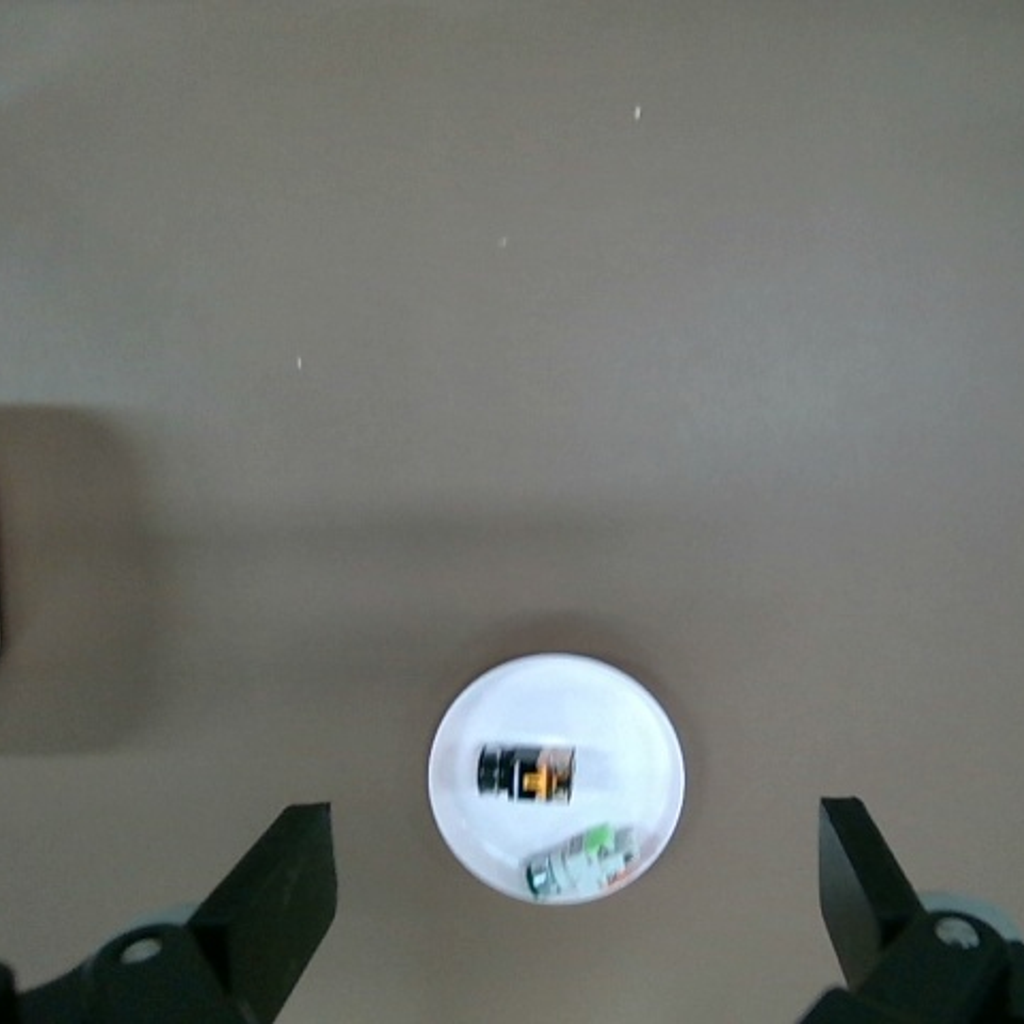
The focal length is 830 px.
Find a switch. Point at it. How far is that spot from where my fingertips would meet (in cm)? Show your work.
Where the fingertips would meet: at (576, 816), depth ~ 16.4 cm
Switch: at (523, 771), depth ~ 58.9 cm
Ahead = object depth - fingertip depth = 58.9 - 16.4 = 42.5 cm
Right of the fingertips ~ -6.6 cm
Down from the fingertips ~ 12.2 cm
Straight-line distance = sqrt(ahead**2 + right**2 + down**2) = sqrt(42.5**2 + (-6.6)**2 + 12.2**2) = 44.7 cm
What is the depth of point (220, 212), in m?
0.577
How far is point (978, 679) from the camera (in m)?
0.605
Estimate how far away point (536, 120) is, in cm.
57.2
